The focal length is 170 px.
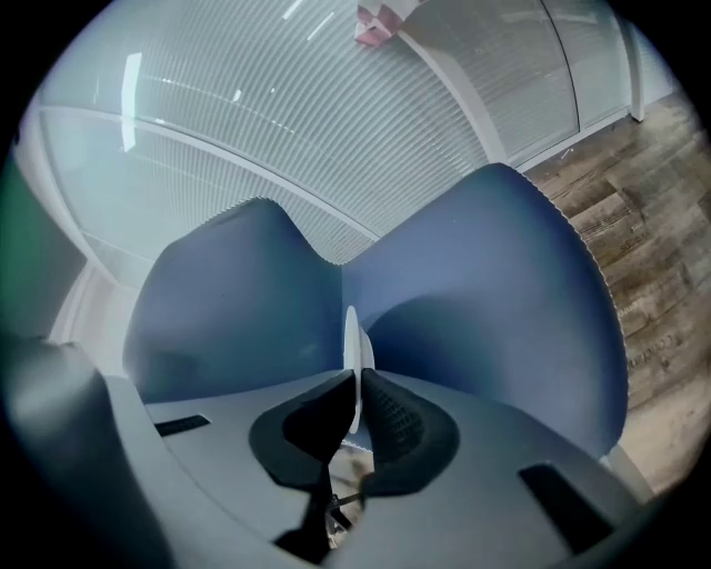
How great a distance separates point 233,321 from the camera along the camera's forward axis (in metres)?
0.22

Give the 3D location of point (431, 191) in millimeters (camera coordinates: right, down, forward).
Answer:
(303, -396, 618)

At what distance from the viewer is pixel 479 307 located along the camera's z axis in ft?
0.54

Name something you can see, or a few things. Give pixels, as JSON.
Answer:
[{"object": "plate", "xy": [352, 343]}]

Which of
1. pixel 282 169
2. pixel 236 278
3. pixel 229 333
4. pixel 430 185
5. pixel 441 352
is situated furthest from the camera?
pixel 430 185

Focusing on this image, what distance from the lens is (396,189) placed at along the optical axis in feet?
2.01

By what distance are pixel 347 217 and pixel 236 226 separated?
51.9cm

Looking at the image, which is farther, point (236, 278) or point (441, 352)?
point (236, 278)

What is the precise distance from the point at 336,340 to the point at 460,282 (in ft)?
0.77

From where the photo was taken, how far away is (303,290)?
0.32 m

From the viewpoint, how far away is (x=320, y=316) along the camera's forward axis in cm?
31.6

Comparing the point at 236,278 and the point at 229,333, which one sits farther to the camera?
the point at 236,278

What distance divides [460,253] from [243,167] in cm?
71.3

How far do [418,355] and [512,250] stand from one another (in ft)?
0.56

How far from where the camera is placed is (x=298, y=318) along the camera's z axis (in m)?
0.29

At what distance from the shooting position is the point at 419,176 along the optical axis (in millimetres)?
557

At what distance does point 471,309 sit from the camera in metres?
0.17

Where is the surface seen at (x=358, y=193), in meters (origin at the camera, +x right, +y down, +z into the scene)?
(-0.002, -0.372, 0.626)
